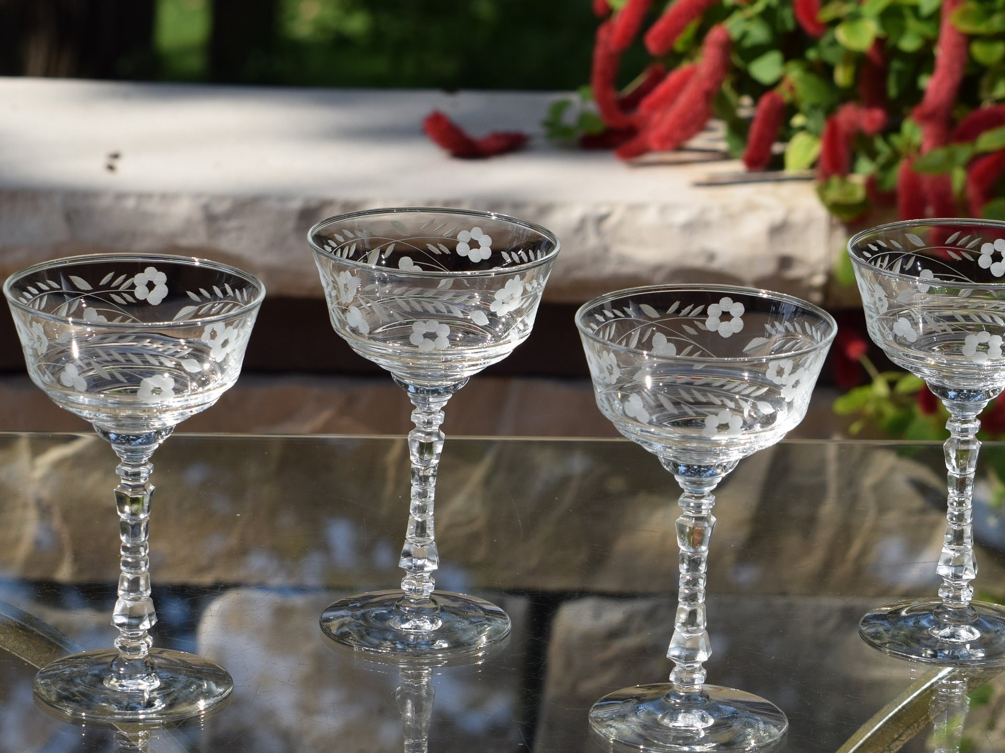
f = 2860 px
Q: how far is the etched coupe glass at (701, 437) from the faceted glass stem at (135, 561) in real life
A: The direct distance between the faceted glass stem at (135, 561) and the etched coupe glass at (701, 437) works out to 0.192 metres.
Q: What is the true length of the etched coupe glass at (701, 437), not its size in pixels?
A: Taking its longest dimension, the etched coupe glass at (701, 437) measures about 0.150 metres.
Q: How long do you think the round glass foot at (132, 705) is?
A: Based on the photo, the length of the round glass foot at (132, 705) is estimated at 0.064 metres.
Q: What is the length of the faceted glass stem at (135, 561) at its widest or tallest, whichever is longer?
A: The estimated length of the faceted glass stem at (135, 561) is 0.083 metres.
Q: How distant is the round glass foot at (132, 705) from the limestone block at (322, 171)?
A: The distance from the limestone block at (322, 171) to the round glass foot at (132, 705) is 0.767 metres.
